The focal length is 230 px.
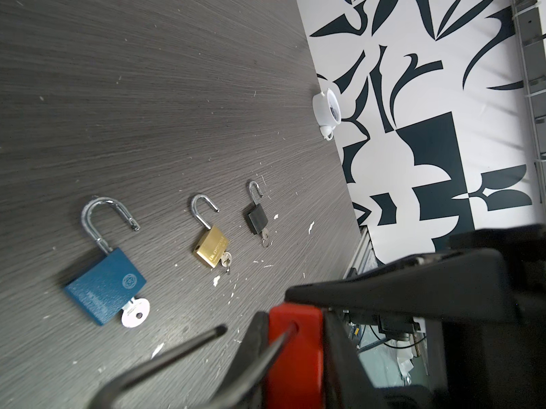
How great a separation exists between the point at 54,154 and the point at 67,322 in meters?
0.107

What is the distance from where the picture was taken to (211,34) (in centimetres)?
31.4

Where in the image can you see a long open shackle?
(170, 357)

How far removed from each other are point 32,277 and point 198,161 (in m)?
0.154

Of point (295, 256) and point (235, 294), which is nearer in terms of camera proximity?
point (235, 294)

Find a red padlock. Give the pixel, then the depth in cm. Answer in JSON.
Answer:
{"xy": [295, 350], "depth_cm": 8.3}

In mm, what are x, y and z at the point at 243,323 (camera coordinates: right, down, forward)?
(-33, 131, 279)

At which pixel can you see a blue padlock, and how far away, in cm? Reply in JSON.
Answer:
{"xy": [104, 286], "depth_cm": 17.2}

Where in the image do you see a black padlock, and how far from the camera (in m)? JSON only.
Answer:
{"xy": [255, 219], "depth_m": 0.310}

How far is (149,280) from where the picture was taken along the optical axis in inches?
8.19

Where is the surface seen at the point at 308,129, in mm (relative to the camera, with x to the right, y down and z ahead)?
(84, -164, 516)

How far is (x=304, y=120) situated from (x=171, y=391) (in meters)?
0.470

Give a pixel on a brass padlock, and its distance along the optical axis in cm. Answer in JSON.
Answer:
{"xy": [211, 251], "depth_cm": 24.9}

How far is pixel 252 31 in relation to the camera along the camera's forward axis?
0.396 meters

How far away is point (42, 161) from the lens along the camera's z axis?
0.552 feet

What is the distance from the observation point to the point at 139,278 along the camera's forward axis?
191 millimetres

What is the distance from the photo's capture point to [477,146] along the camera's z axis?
0.527 m

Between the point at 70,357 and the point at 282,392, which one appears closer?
the point at 282,392

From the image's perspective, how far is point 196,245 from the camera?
24.6 cm

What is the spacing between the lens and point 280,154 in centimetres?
40.5

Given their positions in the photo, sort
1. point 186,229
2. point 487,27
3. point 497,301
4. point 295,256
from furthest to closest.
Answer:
point 487,27, point 295,256, point 186,229, point 497,301
